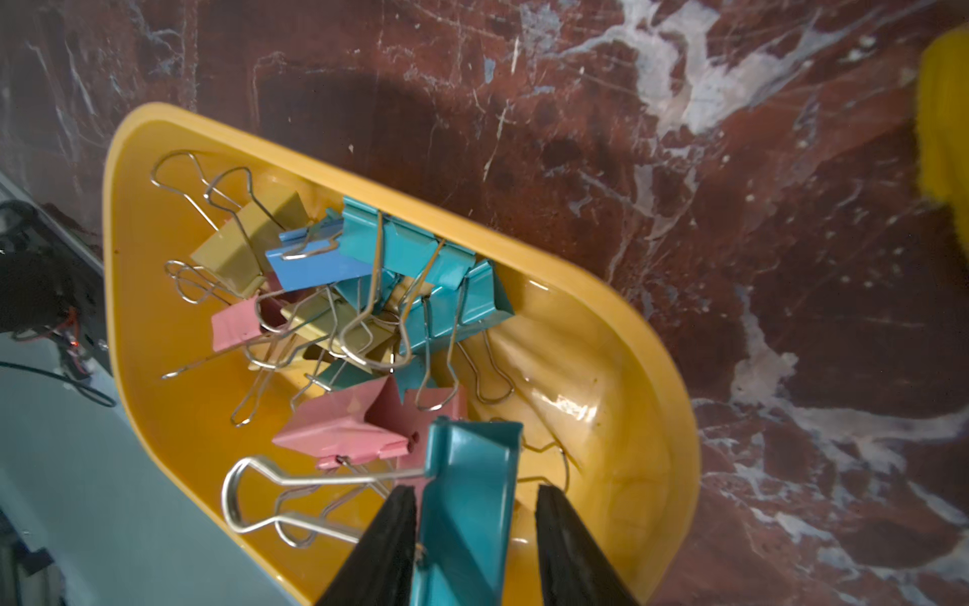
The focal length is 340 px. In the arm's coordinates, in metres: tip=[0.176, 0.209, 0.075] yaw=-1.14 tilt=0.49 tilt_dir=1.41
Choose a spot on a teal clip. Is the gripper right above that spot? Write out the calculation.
Teal clip: pixel (471, 524)
Going straight down, the gripper lands at: (475, 499)
Gap right in the picture: about 0.003 m
Gap up in the picture: about 0.003 m
Picture right, in the arm's axes = (cos(yaw), sin(yaw)) = (cos(-1.14), sin(-1.14)) = (0.418, -0.909)
Picture up, in the arm's axes = (-sin(yaw), cos(yaw)) = (0.909, 0.418)
Move = gap right * picture right + gap up * picture up = 0.003 * (0.418, -0.909) + 0.003 * (0.909, 0.418) = (0.004, -0.001) m
Target = tip + move = (0.176, 0.209) + (0.004, -0.001) = (0.180, 0.208) m
Length of the move = sqrt(0.004^2 + (-0.001)^2) = 0.004 m
Lined up (within 0.02 m)? 0.004 < 0.02, so yes
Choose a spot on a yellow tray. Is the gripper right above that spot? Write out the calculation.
Yellow tray: pixel (146, 294)
Going straight down, the gripper lands at: (475, 499)
Gap right in the picture: about -0.188 m
Gap up in the picture: about 0.039 m
Picture right, in the arm's axes = (cos(yaw), sin(yaw)) = (cos(-1.14), sin(-1.14)) = (0.418, -0.909)
Picture up, in the arm's axes = (-sin(yaw), cos(yaw)) = (0.909, 0.418)
Move = gap right * picture right + gap up * picture up = -0.188 * (0.418, -0.909) + 0.039 * (0.909, 0.418) = (-0.043, 0.187) m
Target = tip + move = (0.176, 0.209) + (-0.043, 0.187) = (0.133, 0.396) m
Length of the move = sqrt((-0.043)^2 + 0.187^2) = 0.192 m
Lined up (within 0.02 m)? 0.192 >= 0.02, so no
